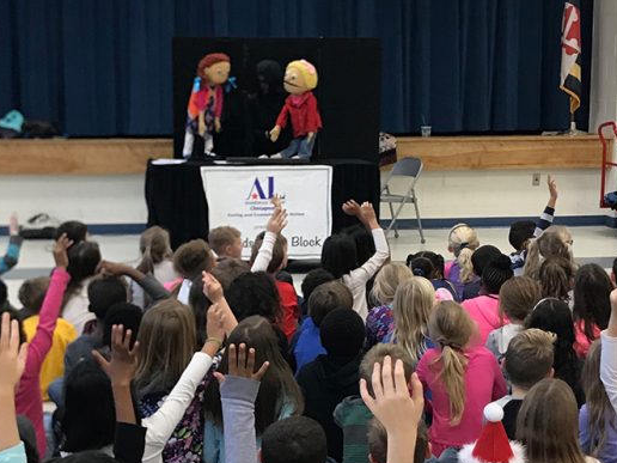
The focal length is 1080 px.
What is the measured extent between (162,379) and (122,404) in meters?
0.60

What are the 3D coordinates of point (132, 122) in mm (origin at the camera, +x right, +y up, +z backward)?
(-1796, 1108, -10939)

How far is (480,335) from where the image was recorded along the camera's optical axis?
3.57 meters

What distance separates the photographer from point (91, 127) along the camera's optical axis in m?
11.0

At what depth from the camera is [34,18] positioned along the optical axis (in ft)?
35.3

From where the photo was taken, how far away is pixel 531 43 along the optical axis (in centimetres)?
1153

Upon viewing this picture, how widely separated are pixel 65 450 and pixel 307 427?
0.69 meters

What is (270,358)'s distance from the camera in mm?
3083

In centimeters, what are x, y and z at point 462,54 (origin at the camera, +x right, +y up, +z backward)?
(161, 186, -1136)

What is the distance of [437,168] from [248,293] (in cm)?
734

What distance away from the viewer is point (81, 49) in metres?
10.9

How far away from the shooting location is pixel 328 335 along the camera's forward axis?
3230 mm

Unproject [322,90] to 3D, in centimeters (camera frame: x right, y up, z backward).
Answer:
(12, 122, -930)

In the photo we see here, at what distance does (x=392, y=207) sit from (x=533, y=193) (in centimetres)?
151

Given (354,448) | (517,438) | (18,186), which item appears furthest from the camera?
(18,186)

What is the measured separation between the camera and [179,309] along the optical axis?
10.3 ft

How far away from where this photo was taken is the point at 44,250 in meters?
9.42

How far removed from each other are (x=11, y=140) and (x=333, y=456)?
7774mm

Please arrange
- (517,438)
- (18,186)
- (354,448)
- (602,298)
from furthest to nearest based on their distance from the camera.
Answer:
(18,186) > (602,298) > (354,448) > (517,438)

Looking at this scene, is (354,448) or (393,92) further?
(393,92)

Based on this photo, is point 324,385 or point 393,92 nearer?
point 324,385

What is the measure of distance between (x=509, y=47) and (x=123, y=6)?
4.03 m

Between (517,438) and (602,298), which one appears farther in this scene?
(602,298)
